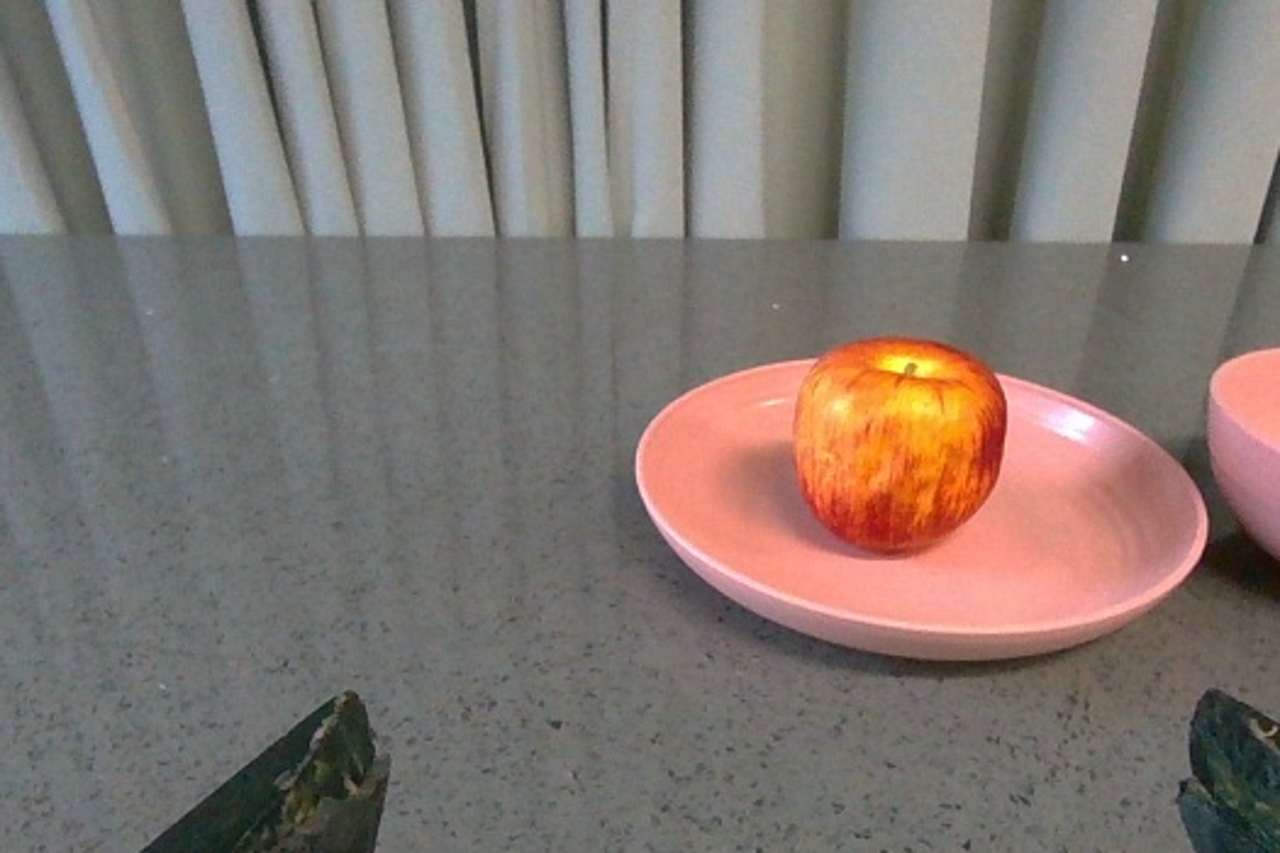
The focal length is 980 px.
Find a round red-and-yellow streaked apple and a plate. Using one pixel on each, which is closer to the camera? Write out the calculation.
Round red-and-yellow streaked apple: pixel (903, 415), depth ≈ 29.4 cm
Plate: pixel (1093, 525), depth ≈ 34.5 cm
Compare the depths: 29.4 < 34.5
Answer: round red-and-yellow streaked apple
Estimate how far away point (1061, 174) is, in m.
0.698
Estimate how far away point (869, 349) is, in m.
0.326
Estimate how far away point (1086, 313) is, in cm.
58.5
